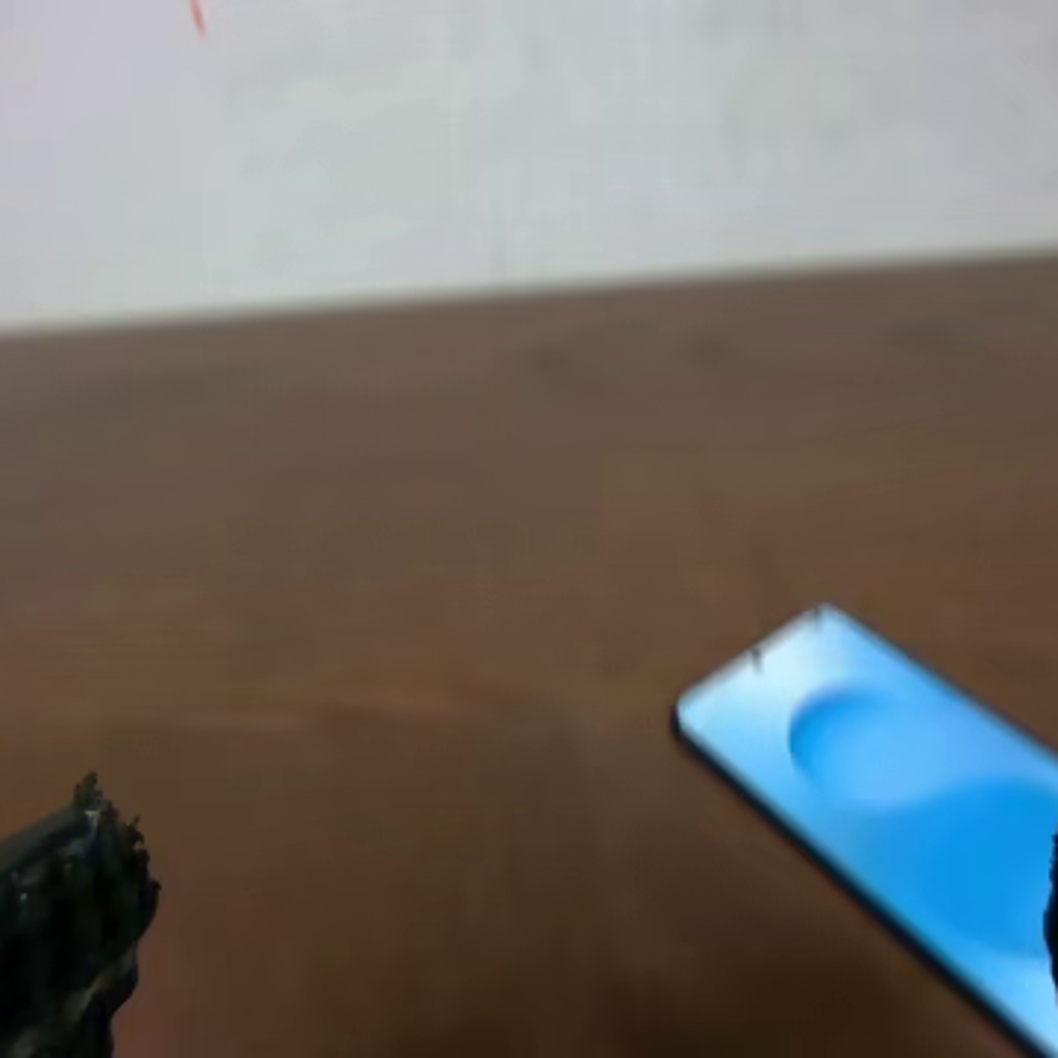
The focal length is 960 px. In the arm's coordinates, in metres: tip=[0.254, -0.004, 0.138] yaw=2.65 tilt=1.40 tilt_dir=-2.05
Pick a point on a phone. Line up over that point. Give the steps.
Phone: at (918, 792)
Spot straight below the gripper: below the picture
Offset right in the picture ~ 0.077 m
Offset up in the picture ~ 0.117 m
Picture right, in the arm's axes = (cos(yaw), sin(yaw)) = (cos(2.65), sin(2.65)) = (-0.882, 0.472)
Picture up, in the arm's axes = (-sin(yaw), cos(yaw)) = (-0.472, -0.882)
Move = offset right * picture right + offset up * picture up = 0.077 * (-0.882, 0.472) + 0.117 * (-0.472, -0.882) = (-0.123, -0.067) m
Goal = tip + move = (0.254, -0.004) + (-0.123, -0.067) = (0.131, -0.071) m
Length of the move = sqrt((-0.123)**2 + (-0.067)**2) = 0.140 m
Lined up to begin with (within 0.02 m)? 0.140 >= 0.02, so no
